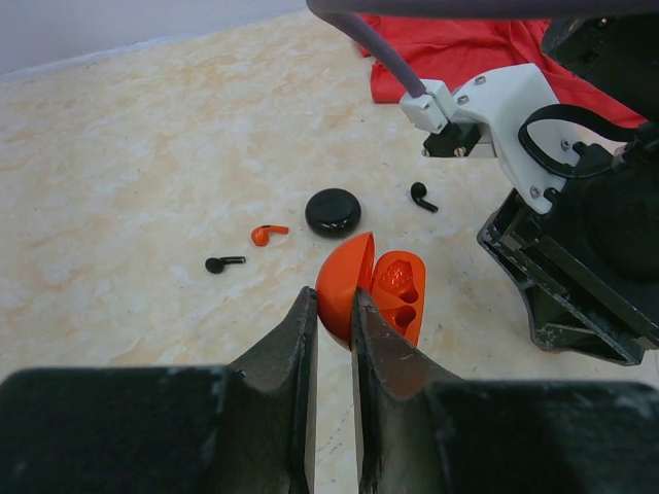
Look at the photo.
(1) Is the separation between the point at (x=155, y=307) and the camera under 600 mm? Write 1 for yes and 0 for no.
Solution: 1
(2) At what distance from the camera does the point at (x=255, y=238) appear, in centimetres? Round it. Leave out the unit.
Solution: 35
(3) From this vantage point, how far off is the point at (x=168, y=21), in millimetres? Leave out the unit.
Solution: 549
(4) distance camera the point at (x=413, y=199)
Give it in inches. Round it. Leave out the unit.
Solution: 14
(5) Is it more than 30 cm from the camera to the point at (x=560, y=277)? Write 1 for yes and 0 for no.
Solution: 0
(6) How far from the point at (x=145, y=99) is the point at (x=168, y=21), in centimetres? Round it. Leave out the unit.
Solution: 14
